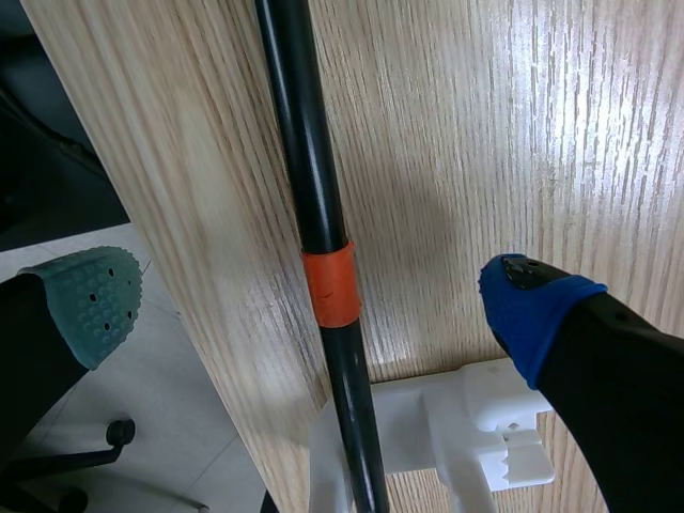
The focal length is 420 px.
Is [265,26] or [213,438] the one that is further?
[213,438]

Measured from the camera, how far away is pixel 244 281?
0.14 metres

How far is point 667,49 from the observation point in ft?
0.34

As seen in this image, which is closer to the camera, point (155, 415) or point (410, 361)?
point (410, 361)

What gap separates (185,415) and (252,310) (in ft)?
3.91

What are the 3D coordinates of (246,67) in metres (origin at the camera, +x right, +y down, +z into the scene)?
(-0.026, -0.047, 0.106)

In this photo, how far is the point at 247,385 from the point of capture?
15.9 centimetres

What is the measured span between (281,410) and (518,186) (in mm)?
120

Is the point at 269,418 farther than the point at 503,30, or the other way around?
the point at 269,418

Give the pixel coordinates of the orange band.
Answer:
[329,284]

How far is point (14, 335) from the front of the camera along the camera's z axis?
75 millimetres

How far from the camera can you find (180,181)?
0.392ft

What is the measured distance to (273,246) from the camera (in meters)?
0.13

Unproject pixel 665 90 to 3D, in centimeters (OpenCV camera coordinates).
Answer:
(8.3, -4.3, 10.9)

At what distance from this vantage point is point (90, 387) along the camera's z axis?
111.7 cm

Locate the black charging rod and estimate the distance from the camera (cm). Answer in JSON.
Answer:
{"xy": [302, 160], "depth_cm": 9.6}

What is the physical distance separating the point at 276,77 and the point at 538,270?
70 millimetres

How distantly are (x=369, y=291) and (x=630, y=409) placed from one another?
3.23 inches

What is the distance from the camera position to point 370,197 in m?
0.12
